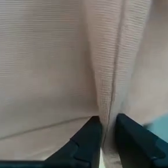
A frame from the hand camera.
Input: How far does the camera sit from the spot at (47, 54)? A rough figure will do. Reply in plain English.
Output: The spot at (47, 54) is at a depth of 119 millimetres.
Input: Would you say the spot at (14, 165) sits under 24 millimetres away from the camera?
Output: No.
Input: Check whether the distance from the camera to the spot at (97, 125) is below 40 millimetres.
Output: No.
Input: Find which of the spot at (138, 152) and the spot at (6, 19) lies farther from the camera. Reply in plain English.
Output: Between the spot at (138, 152) and the spot at (6, 19), the more distant from the lens is the spot at (6, 19).
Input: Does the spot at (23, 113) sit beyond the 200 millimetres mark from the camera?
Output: No.
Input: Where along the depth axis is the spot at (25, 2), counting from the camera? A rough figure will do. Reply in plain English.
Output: The distance between the camera and the spot at (25, 2) comes out to 108 millimetres.
